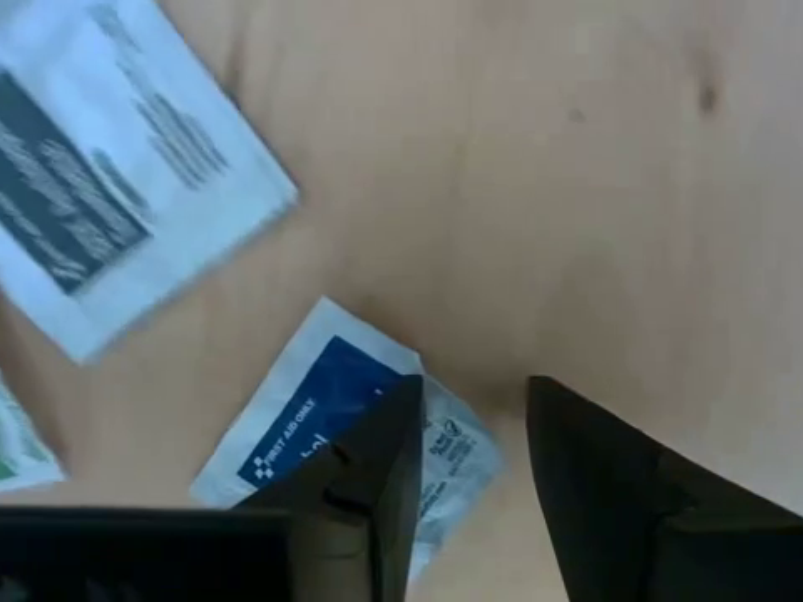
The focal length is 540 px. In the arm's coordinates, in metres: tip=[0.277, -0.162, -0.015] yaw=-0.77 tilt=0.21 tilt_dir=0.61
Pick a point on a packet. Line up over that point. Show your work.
Packet: pixel (340, 367)
Where the gripper would land: (456, 402)
Error right in the picture ≈ -0.022 m
Error up in the picture ≈ 0.010 m
Picture right, in the arm's axes = (cos(yaw), sin(yaw)) = (cos(-0.77), sin(-0.77)) = (0.718, -0.696)
Picture up, in the arm's axes = (-sin(yaw), cos(yaw)) = (0.696, 0.718)
Move = error right × picture right + error up × picture up = -0.022 × (0.718, -0.696) + 0.010 × (0.696, 0.718) = (-0.009, 0.022) m
New position = tip + move = (0.277, -0.162) + (-0.009, 0.022) = (0.268, -0.140) m
Distance to move = √((-0.009)² + 0.022²) = 0.024 m
Lined up already (within 0.02 m)? 0.024 ≥ 0.02, so no
